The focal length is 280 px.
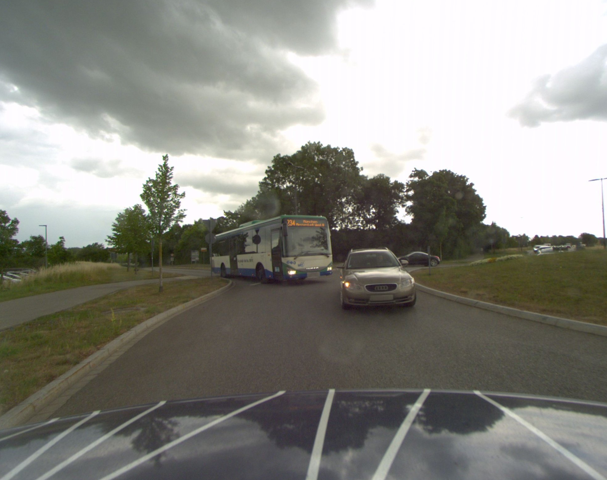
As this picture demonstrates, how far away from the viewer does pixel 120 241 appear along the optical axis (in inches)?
1207

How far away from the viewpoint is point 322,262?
12.4 meters

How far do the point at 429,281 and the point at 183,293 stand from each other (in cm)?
1006

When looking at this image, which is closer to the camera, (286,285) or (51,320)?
(51,320)

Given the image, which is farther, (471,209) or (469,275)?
(471,209)

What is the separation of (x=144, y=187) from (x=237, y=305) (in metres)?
5.71

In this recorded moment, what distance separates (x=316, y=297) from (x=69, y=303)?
8.66 meters

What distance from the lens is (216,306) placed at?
8.94 meters

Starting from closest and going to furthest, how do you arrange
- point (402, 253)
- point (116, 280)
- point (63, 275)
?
1. point (63, 275)
2. point (116, 280)
3. point (402, 253)

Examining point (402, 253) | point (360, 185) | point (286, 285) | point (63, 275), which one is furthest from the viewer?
point (360, 185)

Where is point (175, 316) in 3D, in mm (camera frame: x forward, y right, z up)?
(7815, -3316, -2025)

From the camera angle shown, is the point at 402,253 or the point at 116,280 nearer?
the point at 116,280

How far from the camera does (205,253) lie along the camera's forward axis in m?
62.0

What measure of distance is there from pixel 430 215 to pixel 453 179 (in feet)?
37.5

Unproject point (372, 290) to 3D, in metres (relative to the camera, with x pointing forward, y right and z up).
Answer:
(6.23, 1.60, -1.15)

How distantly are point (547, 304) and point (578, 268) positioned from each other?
395 centimetres

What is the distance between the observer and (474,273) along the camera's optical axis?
11140mm

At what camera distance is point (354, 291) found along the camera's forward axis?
6538 millimetres

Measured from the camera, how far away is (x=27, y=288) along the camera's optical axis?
17.0 meters

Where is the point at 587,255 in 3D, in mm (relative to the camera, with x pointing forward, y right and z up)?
(10409, 11775, -623)

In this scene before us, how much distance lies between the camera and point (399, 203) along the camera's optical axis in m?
43.8

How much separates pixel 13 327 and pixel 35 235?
7676cm

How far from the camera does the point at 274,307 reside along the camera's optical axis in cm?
827
